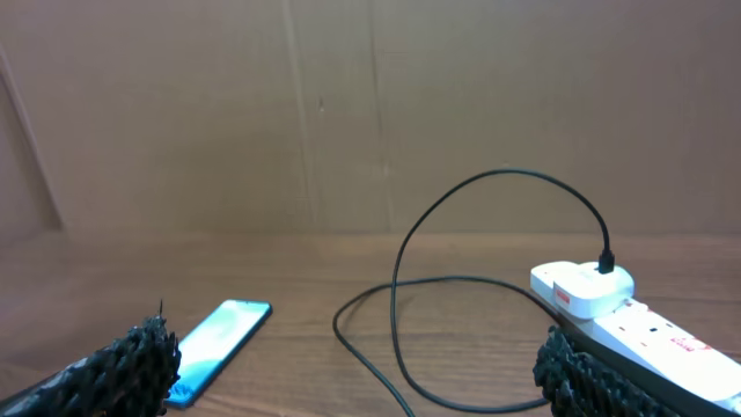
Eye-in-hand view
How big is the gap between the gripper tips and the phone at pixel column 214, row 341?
0.391 m
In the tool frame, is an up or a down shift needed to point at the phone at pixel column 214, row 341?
down
